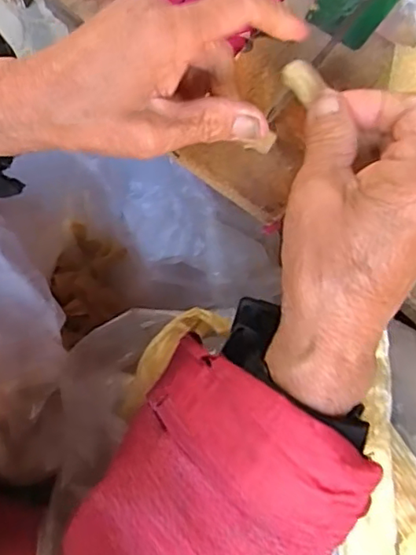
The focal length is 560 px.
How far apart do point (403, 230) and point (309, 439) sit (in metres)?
0.092

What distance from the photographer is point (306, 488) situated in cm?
25.1

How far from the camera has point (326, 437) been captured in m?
0.247

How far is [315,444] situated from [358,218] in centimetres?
9.2

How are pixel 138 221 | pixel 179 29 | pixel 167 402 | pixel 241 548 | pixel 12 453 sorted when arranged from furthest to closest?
pixel 138 221, pixel 12 453, pixel 167 402, pixel 241 548, pixel 179 29

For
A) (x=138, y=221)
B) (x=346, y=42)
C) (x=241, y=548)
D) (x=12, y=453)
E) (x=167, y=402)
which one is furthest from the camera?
(x=138, y=221)

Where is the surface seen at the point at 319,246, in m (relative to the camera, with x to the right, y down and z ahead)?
(0.046, -0.014, 0.244)

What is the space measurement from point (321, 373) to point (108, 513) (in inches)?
4.79

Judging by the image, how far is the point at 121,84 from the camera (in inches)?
9.16

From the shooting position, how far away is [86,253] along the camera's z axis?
583mm

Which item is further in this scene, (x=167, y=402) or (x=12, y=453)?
(x=12, y=453)

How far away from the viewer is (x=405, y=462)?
310mm

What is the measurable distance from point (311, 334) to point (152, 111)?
0.119 metres

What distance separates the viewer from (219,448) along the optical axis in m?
0.259

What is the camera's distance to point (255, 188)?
1.065ft

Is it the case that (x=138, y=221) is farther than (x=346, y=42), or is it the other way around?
(x=138, y=221)

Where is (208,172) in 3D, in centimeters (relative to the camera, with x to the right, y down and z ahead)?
(0.0, -6.1, 32.2)

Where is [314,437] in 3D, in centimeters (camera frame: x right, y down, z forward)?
(4.1, 6.2, 24.6)

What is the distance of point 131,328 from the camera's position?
409 mm

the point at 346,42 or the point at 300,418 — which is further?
the point at 346,42

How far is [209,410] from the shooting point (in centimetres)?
26.7

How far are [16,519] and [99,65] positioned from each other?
27.7cm

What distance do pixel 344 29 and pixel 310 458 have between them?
23.2 centimetres
